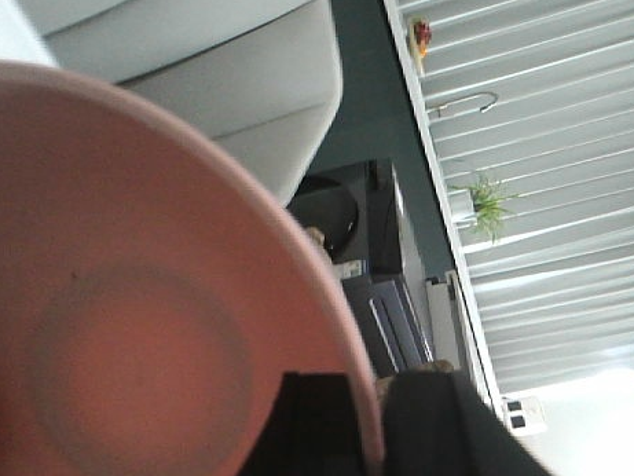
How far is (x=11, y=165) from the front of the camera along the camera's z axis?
0.14m

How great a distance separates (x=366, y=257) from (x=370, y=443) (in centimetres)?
177.5

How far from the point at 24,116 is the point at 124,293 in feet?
0.15

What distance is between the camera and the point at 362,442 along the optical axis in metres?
0.09

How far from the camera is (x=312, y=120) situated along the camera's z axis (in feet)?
3.54

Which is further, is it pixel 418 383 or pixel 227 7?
pixel 227 7

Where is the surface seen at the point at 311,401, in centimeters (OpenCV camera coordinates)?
(-0.1, 2.4, 9.9)

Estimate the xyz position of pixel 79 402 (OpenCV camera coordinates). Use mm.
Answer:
(-56, 39, 164)

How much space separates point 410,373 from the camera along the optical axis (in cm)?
10.6

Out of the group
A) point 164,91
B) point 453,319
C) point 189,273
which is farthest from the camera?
point 453,319

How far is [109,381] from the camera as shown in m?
0.16

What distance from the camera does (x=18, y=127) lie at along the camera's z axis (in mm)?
129

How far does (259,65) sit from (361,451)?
1.01 meters

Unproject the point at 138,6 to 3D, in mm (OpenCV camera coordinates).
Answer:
(-242, -316, 949)

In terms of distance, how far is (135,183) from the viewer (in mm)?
138

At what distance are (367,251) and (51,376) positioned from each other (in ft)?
5.67

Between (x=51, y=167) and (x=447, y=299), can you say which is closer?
(x=51, y=167)

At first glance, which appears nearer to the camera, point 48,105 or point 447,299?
point 48,105

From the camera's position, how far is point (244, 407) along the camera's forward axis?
6.07 inches

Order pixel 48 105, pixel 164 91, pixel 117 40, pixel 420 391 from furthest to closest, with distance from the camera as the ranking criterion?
pixel 164 91, pixel 117 40, pixel 48 105, pixel 420 391

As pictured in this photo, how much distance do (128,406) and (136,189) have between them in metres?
0.05

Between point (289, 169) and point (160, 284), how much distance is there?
0.91 m

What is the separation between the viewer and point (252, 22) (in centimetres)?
103.3
